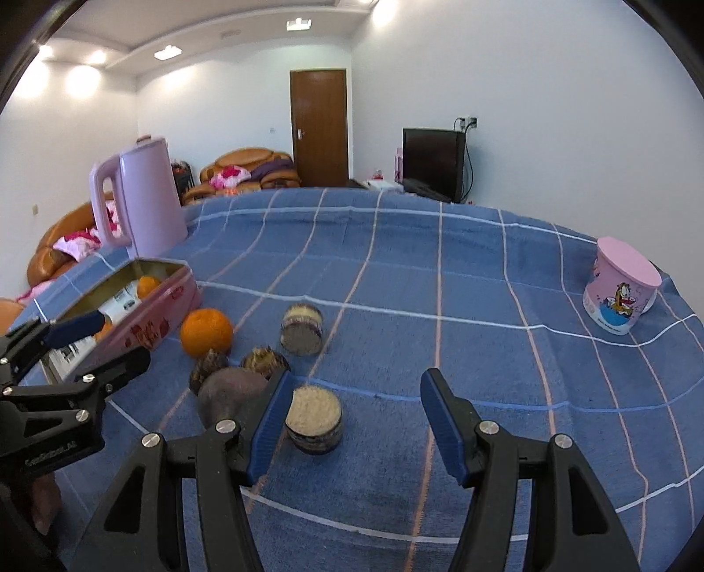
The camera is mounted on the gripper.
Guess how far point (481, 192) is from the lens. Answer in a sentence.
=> The camera sees point (481, 192) at a depth of 1.36 m.
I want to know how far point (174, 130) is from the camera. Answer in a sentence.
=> In this image, the depth of point (174, 130) is roughly 2.82 m.
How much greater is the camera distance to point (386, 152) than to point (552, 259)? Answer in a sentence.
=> Behind point (552, 259), at a greater camera distance, sits point (386, 152), by 2.31 m.
